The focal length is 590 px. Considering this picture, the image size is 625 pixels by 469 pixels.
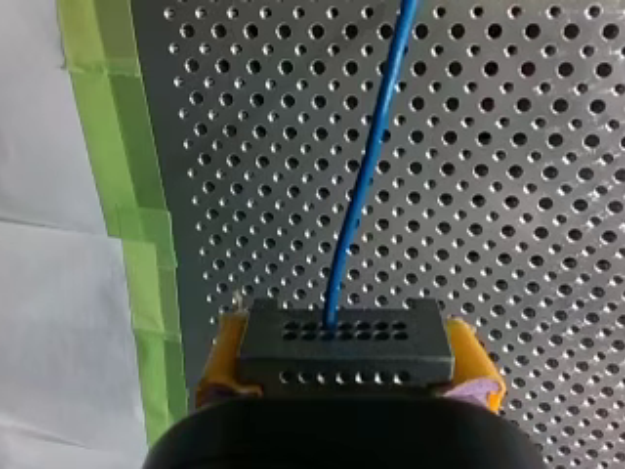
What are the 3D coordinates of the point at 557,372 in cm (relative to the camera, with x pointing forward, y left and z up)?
(41.0, -17.4, -9.8)

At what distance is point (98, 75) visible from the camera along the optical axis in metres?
0.388

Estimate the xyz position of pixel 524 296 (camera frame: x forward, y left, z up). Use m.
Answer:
(0.390, -0.143, -0.041)

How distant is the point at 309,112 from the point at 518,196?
0.140 meters

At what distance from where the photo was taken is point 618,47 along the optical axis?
1.031 feet

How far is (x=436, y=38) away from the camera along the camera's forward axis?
333 mm

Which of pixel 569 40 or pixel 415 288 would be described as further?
pixel 415 288

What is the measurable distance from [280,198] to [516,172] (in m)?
0.153

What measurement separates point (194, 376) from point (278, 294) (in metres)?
0.116

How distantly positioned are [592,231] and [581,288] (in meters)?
0.041

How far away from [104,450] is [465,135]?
442 mm

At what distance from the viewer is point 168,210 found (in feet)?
1.384

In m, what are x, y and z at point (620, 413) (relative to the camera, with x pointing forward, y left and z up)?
(0.413, -0.221, -0.129)

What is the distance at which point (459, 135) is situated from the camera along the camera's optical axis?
1.160 ft

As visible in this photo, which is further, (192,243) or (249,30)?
(192,243)

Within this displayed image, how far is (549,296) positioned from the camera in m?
0.386

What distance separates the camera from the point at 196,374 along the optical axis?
487 mm

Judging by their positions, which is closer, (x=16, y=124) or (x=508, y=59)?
(x=508, y=59)

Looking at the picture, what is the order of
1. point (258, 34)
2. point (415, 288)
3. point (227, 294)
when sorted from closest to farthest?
point (258, 34) → point (415, 288) → point (227, 294)

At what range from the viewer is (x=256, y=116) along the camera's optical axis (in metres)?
0.377

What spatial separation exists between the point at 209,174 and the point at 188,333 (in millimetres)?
139

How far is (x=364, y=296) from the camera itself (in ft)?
1.371

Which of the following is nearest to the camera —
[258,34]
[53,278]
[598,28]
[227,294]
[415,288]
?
[598,28]
